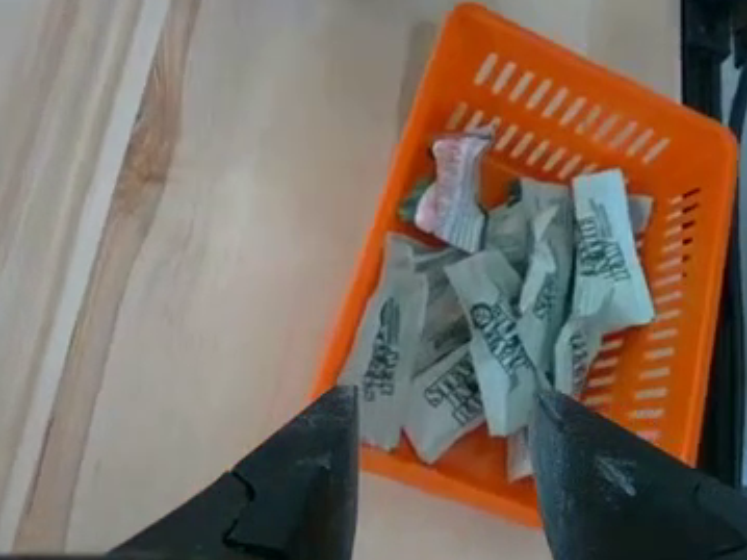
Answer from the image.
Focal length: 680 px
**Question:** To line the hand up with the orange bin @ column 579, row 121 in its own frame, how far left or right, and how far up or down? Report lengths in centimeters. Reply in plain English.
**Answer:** Move the gripper 5.6 centimeters to the right and 3.6 centimeters up.

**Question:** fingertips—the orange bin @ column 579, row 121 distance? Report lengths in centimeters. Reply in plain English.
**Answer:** Looks like 16.6 centimeters.

